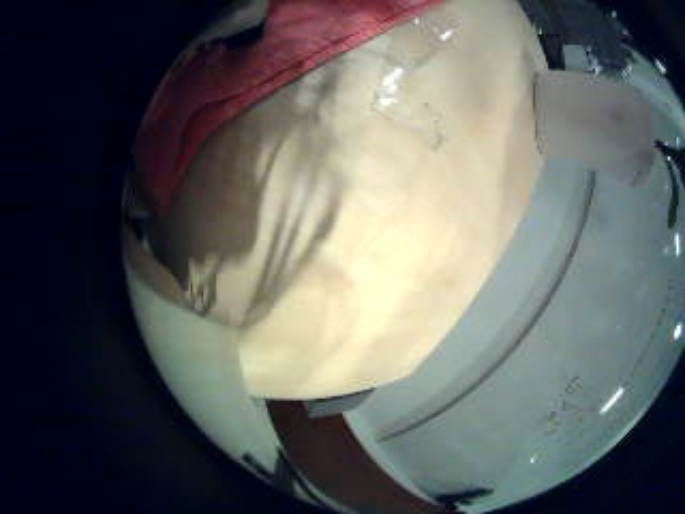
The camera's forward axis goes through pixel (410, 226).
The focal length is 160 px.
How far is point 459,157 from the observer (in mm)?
121

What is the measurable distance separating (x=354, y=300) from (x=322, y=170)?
3.77 inches

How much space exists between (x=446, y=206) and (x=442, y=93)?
0.286 feet

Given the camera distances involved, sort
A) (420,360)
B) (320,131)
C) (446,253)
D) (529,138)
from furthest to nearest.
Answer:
(420,360) > (529,138) > (446,253) > (320,131)

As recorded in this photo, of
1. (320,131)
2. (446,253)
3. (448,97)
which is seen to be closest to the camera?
(320,131)

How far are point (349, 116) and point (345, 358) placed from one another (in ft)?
0.705

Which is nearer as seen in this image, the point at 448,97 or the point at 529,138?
the point at 448,97

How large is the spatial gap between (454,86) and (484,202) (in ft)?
0.390

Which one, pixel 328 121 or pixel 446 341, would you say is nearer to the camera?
pixel 328 121

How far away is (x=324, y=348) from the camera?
0.113 metres

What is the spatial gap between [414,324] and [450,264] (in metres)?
0.091

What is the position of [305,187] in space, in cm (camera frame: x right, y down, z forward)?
(-5.2, -1.9, 6.9)

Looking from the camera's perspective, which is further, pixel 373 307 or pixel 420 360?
pixel 420 360

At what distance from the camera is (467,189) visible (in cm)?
14.2

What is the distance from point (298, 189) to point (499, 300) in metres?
0.769

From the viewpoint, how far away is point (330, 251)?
3.51 inches

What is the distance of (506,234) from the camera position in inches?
9.89

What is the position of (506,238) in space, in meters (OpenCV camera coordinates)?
(0.170, 0.022, 0.261)

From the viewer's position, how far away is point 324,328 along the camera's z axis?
10.6 cm

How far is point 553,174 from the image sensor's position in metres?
0.594

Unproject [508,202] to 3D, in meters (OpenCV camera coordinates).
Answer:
(0.141, -0.035, 0.210)

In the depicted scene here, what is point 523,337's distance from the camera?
0.482 m

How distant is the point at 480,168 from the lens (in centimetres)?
14.2
